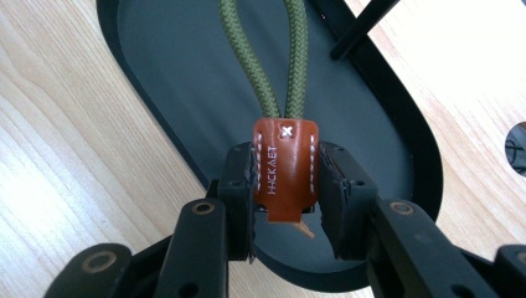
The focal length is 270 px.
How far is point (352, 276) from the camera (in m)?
0.195
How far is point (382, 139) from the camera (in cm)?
21.6
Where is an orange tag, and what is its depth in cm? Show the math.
Pixel: (285, 137)
Endpoints: (285, 118), (285, 221)
Span in the image = 221 - 118 = 103 px
True span: about 3.6 cm
Distance from the camera = focal length * true span / span in the image = 270 * 3.6 / 103 = 9.4 cm
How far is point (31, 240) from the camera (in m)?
0.186
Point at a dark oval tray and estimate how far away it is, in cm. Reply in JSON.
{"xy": [166, 41], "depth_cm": 20.5}
